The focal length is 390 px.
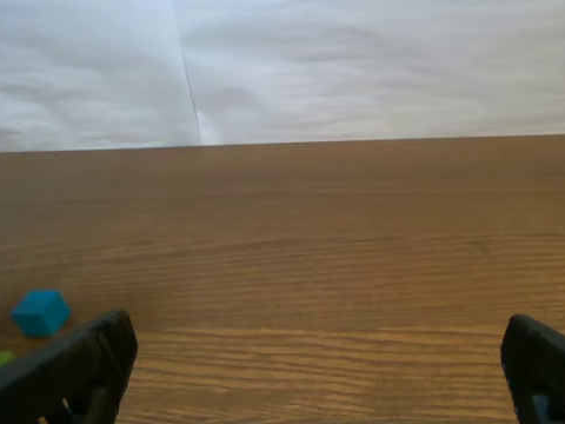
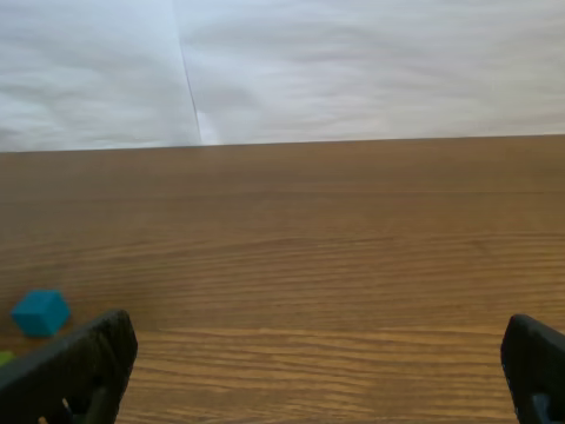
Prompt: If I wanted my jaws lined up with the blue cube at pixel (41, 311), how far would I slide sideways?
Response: The side-to-side move that centers the gripper on the blue cube at pixel (41, 311) is 22.6 cm to the left.

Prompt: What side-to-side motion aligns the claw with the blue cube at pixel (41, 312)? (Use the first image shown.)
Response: The left/right gap between the gripper fingers and the blue cube at pixel (41, 312) measures 22.5 cm to the left.

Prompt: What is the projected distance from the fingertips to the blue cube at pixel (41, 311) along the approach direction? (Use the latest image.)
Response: The forward distance from the fingertips along the tool axis to the blue cube at pixel (41, 311) is 15.9 cm.

